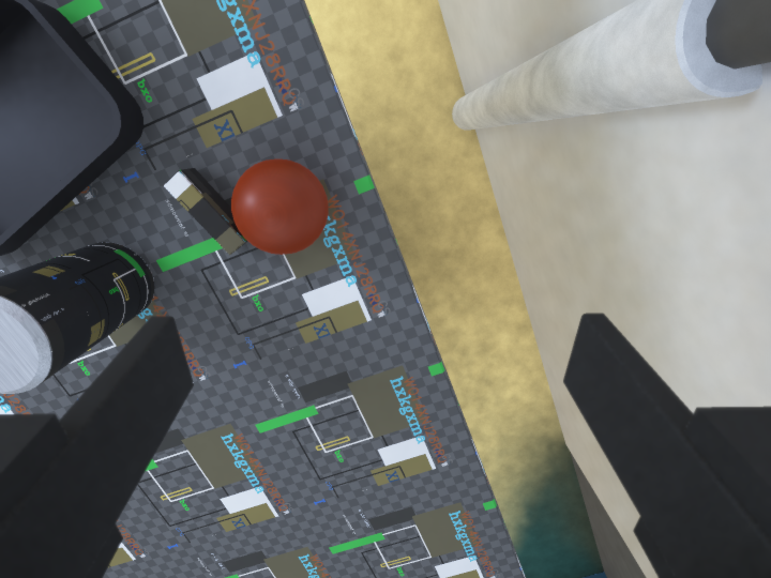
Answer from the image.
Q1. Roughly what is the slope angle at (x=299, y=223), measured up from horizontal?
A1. 35 deg

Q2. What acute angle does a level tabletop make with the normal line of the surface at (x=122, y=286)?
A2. 0 deg

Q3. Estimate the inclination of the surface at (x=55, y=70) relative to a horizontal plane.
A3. 0 deg

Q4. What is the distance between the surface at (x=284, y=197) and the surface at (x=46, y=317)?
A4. 0.15m

